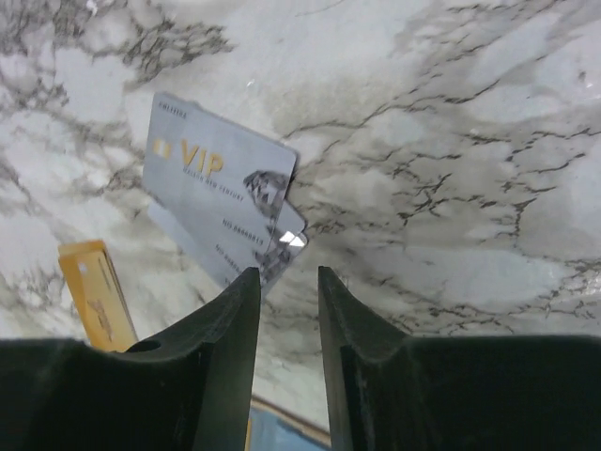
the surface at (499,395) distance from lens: 3 cm
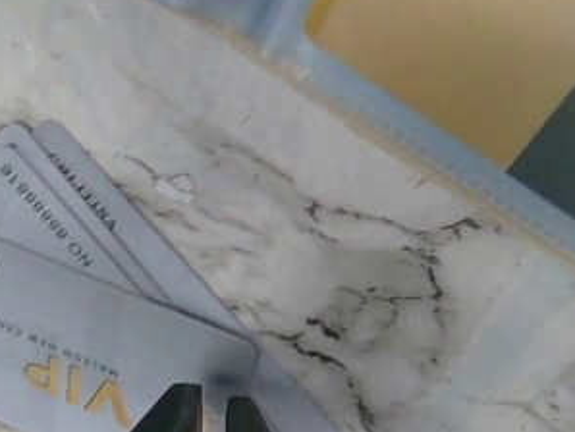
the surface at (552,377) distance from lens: 13 cm
